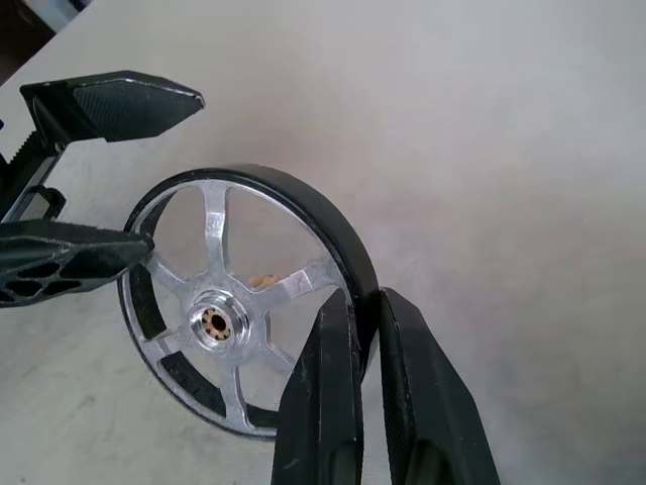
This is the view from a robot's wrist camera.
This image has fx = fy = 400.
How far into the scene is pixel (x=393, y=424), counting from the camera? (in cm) 6.8 centimetres
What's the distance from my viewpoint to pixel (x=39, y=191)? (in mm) 142 millimetres
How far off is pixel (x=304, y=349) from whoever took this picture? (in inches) 3.1 inches
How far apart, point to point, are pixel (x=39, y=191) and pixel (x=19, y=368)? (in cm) 13.3 centimetres
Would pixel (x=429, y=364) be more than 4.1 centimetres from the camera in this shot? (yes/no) yes
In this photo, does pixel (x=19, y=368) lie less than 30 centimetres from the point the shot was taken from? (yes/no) yes
